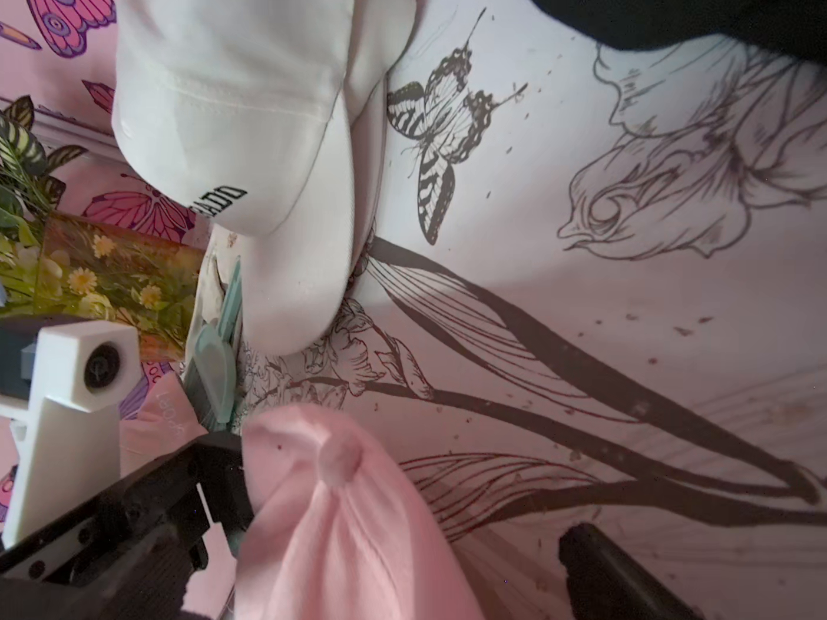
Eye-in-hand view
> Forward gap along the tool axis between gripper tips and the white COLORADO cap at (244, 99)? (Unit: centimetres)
13.4
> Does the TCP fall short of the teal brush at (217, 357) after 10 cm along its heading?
Yes.
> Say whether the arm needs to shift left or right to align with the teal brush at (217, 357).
left
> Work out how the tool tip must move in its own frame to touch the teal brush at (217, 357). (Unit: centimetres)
15.2 to the left / 11.2 down / 26.8 forward
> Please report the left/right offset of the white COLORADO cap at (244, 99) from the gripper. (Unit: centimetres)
5.7 to the left
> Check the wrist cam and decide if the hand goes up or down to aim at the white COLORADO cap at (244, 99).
up
